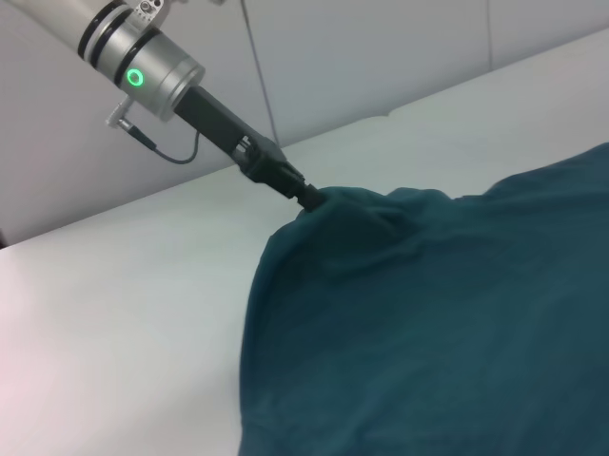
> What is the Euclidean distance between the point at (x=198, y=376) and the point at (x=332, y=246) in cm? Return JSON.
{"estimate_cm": 16.5}
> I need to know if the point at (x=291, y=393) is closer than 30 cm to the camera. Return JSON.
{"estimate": false}
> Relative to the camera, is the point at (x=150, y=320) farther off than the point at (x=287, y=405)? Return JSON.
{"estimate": true}
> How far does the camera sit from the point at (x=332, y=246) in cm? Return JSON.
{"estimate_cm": 52.5}
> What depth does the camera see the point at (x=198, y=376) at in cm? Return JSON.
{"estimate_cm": 44.6}
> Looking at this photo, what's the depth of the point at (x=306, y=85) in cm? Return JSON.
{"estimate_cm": 82.9}
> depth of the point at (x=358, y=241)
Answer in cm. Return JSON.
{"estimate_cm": 52.5}
